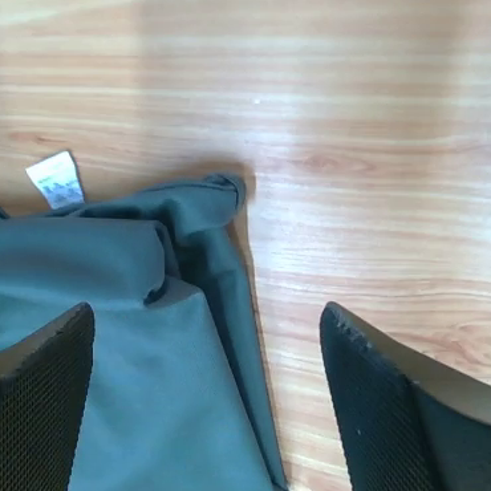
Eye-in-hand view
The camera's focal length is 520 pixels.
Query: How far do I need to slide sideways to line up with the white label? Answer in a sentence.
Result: The arm's lateral step to align the jaws with the white label is 0.082 meters to the left.
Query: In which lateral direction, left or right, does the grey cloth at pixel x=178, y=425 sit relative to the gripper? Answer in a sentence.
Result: Relative to my fingers, the grey cloth is on my left.
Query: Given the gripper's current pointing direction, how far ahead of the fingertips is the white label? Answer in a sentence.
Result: Ignoring sideways offset, the white label is ahead of the fingertips along the tool axis by 0.121 meters.
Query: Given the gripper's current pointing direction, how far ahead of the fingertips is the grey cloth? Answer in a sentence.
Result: Along the tool axis, the grey cloth sits beyond the tool tip by 0.021 meters.
